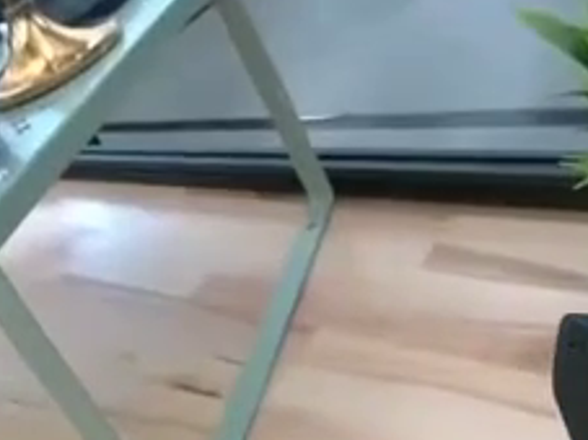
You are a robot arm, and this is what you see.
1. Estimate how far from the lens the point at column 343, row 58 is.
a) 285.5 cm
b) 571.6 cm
a
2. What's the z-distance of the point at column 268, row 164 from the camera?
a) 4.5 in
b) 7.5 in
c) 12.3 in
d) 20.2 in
d
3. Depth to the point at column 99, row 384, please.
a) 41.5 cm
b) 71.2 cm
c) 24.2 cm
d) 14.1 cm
a
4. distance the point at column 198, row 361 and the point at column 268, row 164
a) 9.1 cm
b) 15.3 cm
b
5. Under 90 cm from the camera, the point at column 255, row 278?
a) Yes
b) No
a
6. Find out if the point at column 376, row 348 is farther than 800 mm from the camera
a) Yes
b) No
b
